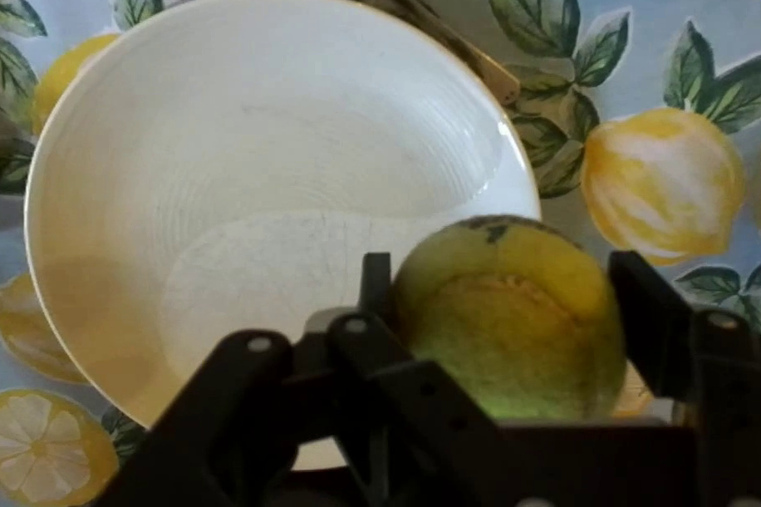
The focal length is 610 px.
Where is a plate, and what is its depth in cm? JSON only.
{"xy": [275, 135], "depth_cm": 26.1}
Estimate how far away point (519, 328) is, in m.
0.135
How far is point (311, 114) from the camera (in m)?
0.257
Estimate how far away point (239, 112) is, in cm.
25.5
